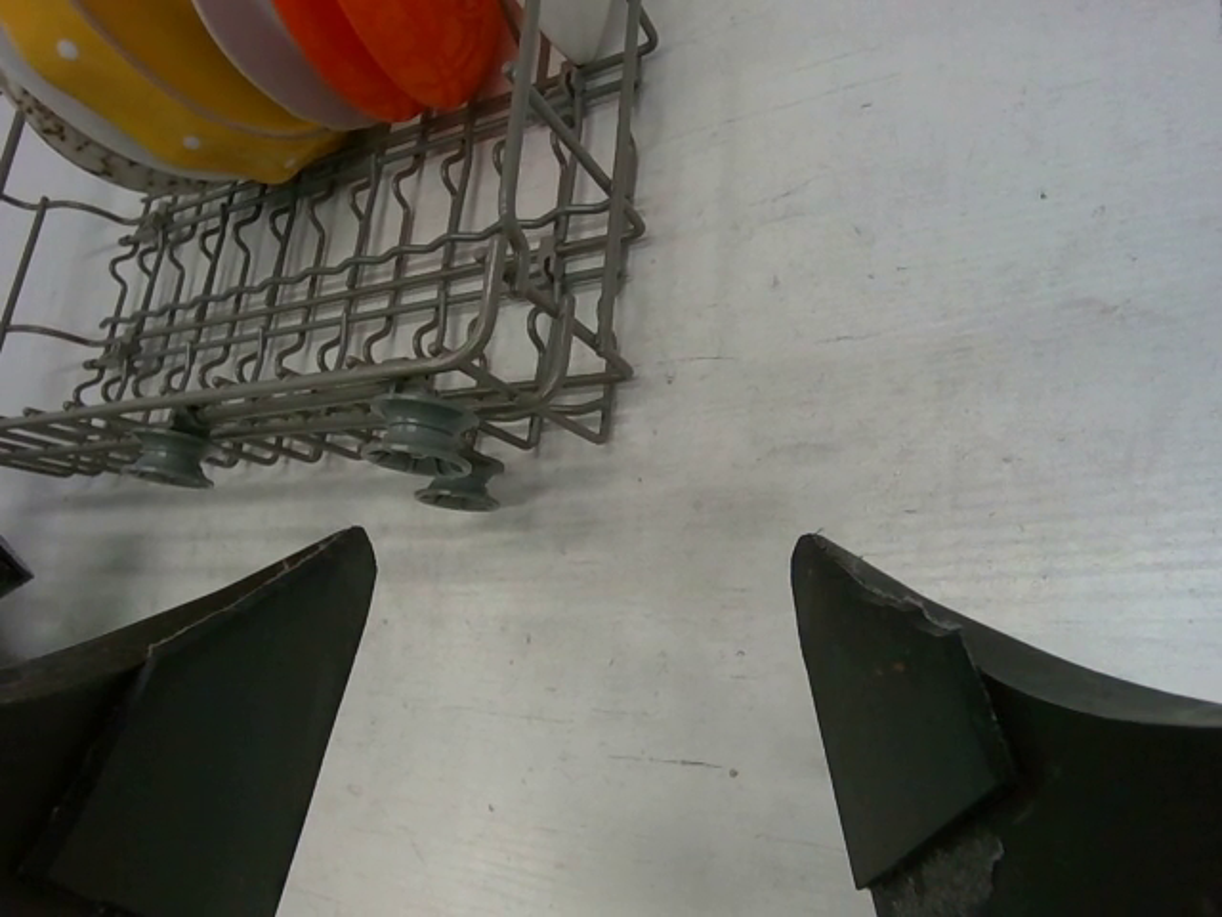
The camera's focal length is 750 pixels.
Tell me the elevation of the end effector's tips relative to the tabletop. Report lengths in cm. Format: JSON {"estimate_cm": 10.1}
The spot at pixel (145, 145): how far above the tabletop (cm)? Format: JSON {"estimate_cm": 9.3}
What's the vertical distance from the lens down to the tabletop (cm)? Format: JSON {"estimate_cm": 22.8}
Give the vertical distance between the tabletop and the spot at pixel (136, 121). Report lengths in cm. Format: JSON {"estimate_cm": 10.2}
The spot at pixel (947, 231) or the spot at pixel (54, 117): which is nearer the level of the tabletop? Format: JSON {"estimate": "spot at pixel (947, 231)"}
